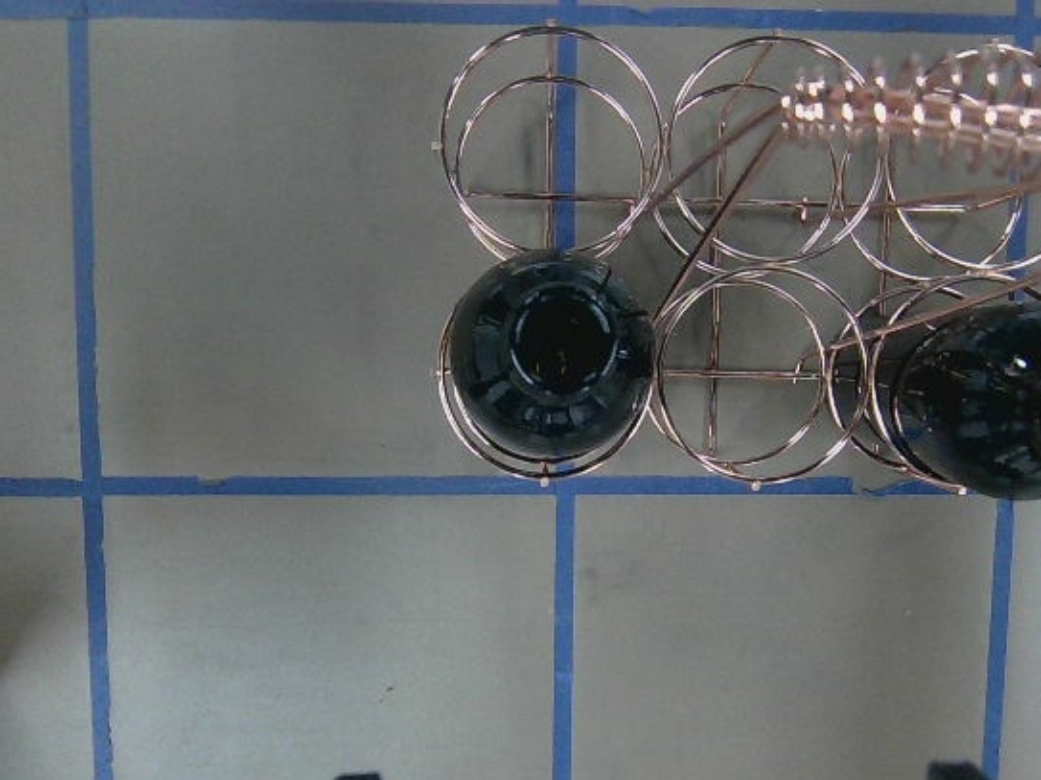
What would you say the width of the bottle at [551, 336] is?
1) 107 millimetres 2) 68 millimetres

2

